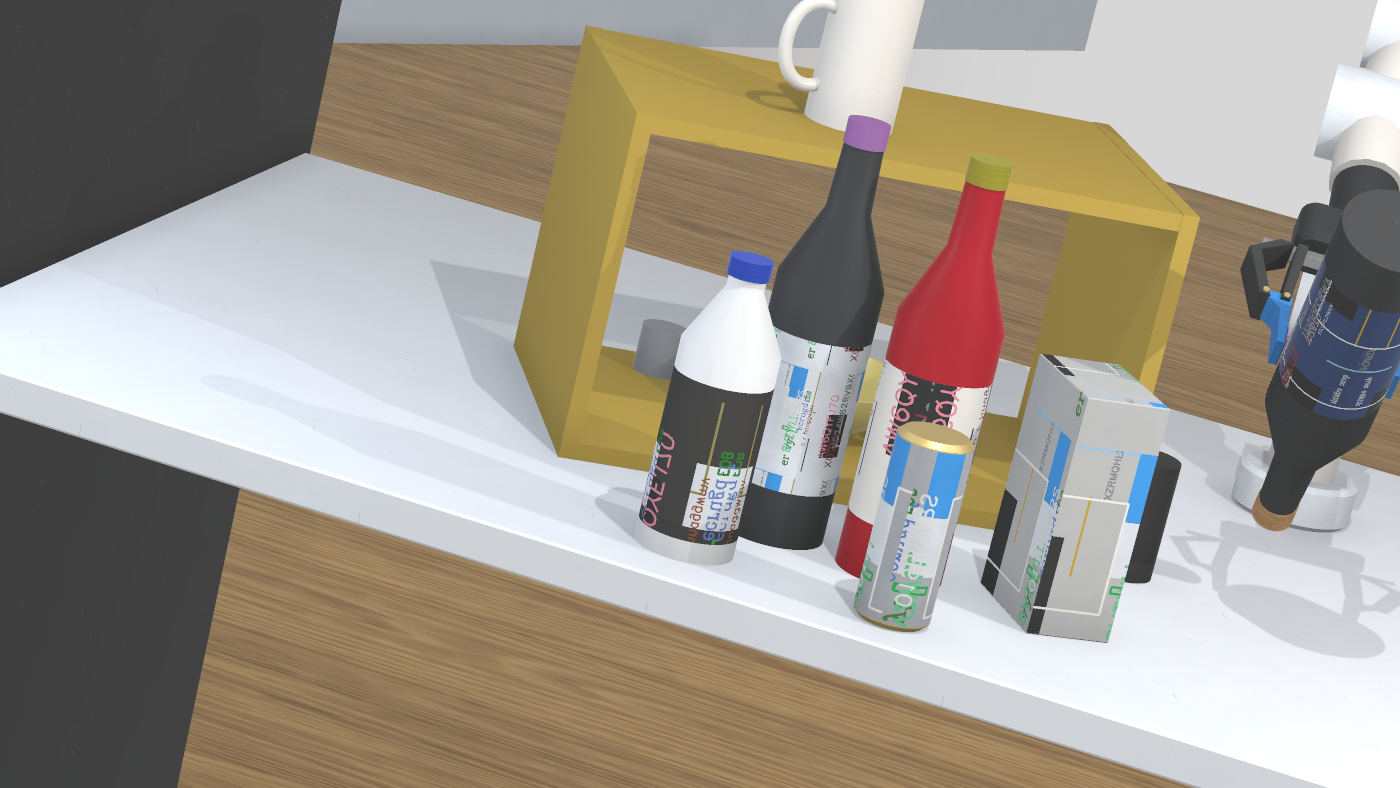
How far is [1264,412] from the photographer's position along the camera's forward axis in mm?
6312

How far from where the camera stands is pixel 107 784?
3.837 metres

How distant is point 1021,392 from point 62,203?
813 mm

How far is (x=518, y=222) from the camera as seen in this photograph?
3.794m

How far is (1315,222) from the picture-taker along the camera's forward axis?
10.299ft

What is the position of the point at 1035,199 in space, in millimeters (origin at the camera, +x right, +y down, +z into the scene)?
(239, -139, 3174)

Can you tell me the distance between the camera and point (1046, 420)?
3046mm

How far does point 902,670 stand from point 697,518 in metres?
0.180

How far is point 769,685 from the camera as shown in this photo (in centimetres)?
473.1

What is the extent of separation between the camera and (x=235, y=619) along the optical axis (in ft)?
14.937

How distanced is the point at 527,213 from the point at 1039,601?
3472mm

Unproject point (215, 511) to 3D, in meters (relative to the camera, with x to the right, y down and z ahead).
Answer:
(-0.426, 0.103, 3.906)

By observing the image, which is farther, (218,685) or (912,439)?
(218,685)

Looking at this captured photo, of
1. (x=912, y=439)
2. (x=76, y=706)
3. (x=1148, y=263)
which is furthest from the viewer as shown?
(x=76, y=706)

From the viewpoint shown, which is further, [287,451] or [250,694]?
[250,694]

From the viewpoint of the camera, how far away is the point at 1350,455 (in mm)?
6193

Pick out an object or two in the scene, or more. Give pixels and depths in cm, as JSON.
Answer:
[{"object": "bottle", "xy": [820, 351], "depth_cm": 305.0}]

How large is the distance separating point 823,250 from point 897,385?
0.106m
